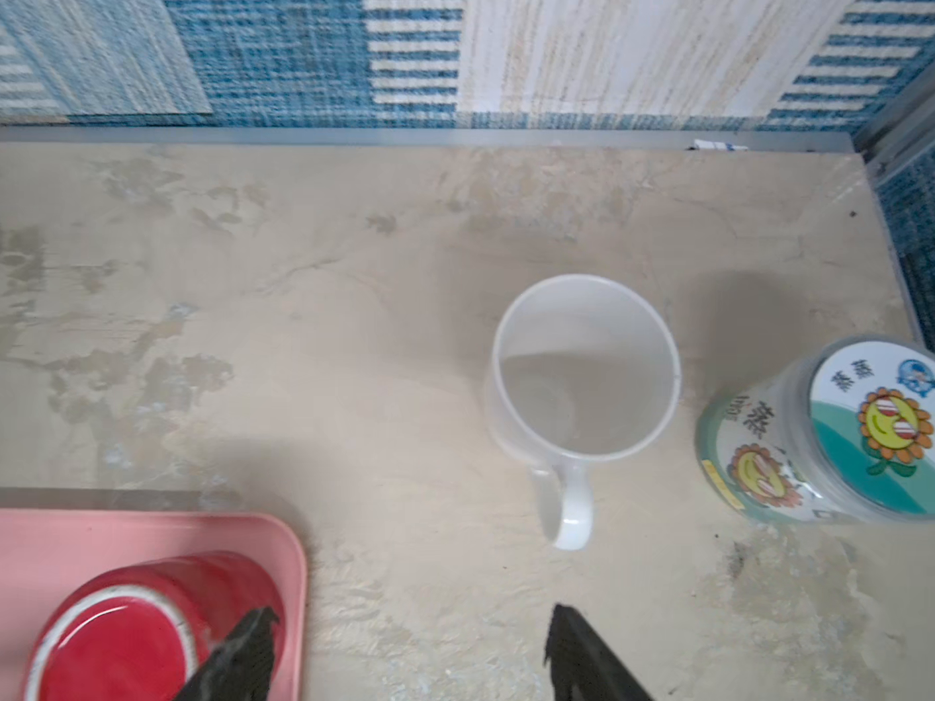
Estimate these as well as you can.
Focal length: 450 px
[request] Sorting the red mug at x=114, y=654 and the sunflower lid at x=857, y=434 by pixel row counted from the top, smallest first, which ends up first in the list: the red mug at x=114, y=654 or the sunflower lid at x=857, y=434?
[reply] The sunflower lid.
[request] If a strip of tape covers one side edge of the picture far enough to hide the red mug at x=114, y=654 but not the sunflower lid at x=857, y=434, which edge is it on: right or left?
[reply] Left.
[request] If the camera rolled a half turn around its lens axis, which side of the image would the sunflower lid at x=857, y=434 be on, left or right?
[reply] Left.
